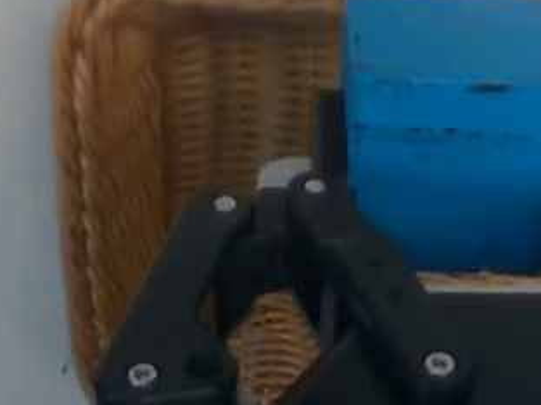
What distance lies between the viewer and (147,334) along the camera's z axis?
0.157m

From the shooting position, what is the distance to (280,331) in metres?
0.443

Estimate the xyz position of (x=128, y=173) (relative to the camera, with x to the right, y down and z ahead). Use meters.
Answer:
(-0.051, -0.010, 0.384)

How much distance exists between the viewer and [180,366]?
151mm

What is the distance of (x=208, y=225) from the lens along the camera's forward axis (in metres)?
0.184

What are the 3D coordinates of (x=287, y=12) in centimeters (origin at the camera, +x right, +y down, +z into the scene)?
(0.6, -5.9, 33.5)

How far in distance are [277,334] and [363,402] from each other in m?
0.303

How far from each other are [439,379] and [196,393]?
3.5cm

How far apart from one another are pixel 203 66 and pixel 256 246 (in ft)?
0.712

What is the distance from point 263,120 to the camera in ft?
1.321

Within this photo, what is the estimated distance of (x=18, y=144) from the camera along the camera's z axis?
419 millimetres

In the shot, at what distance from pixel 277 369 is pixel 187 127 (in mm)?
109

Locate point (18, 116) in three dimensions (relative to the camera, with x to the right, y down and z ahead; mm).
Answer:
(-96, -32, 413)

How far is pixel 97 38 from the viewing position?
0.335 meters

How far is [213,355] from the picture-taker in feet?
0.505

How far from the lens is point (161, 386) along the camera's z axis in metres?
0.147
